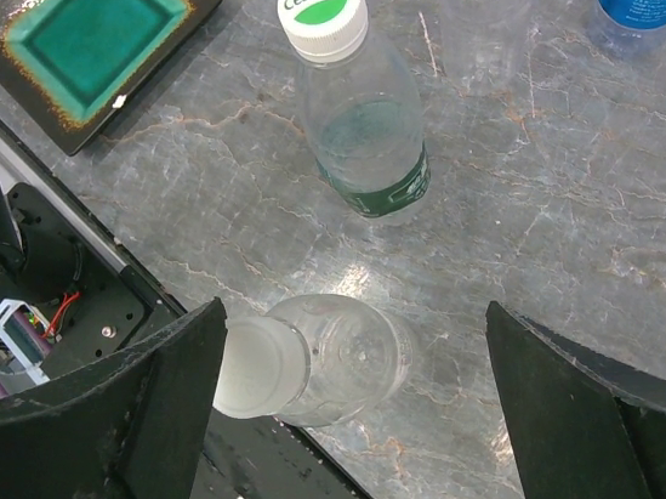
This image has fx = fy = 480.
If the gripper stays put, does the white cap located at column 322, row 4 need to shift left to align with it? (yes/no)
no
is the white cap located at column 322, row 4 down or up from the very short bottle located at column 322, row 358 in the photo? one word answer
up
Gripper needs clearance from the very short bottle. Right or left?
right
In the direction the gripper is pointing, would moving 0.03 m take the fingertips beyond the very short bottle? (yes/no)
yes
